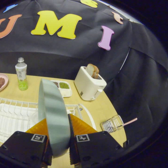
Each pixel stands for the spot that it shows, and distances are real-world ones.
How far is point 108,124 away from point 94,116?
0.117 metres

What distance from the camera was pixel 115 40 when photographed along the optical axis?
2.012 ft

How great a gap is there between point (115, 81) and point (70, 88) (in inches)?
28.01

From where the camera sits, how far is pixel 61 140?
5.9 centimetres

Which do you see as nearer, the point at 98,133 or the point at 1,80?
the point at 98,133

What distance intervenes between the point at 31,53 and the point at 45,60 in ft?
0.446

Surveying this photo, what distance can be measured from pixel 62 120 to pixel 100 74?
0.829 m

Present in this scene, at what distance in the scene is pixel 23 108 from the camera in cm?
25.2

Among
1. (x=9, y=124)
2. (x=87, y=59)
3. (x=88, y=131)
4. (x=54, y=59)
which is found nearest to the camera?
(x=88, y=131)

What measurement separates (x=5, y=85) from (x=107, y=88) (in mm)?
1173

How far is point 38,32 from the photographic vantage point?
336 mm

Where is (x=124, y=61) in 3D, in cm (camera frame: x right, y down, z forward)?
(55.3, -32.4, 84.2)

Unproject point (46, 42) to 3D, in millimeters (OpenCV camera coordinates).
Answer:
(-251, -359, 424)

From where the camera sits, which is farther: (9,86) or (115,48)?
(115,48)

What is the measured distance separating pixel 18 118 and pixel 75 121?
0.976 feet

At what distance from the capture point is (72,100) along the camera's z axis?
468 millimetres

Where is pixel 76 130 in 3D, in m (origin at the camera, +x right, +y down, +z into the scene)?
(-0.005, 0.072, 0.083)

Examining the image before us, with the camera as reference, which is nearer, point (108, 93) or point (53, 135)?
point (53, 135)

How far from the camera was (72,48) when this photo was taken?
21.50 inches

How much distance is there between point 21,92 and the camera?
0.333m

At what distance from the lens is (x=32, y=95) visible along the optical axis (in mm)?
355

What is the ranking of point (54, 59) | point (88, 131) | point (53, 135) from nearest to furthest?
1. point (53, 135)
2. point (88, 131)
3. point (54, 59)

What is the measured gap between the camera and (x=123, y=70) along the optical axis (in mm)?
880
